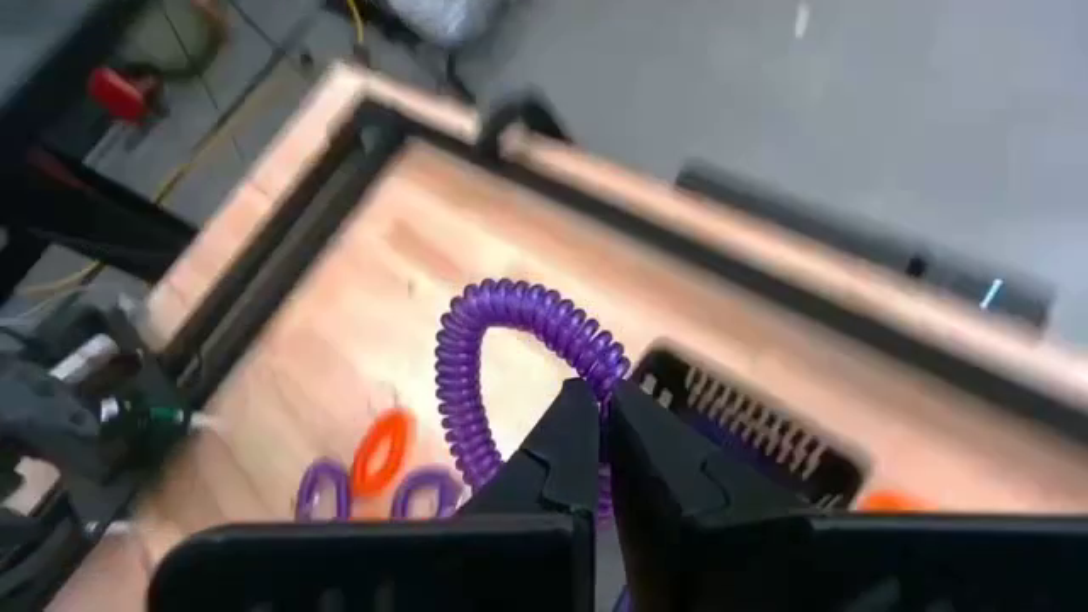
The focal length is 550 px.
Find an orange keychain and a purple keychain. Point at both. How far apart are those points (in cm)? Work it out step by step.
Orange keychain: pixel (391, 427), depth ≈ 39.6 cm
Purple keychain: pixel (327, 470), depth ≈ 39.9 cm
Difference in the image plane ≈ 5.7 cm
Depth difference = 39.9 − 39.6 = 0.3 cm
Total distance = √(difference in the image plane² + depth difference²) = √(5.7² + 0.3²) = 5.7 cm
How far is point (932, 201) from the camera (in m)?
1.095
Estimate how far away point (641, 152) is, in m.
1.470
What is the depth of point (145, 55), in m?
2.591
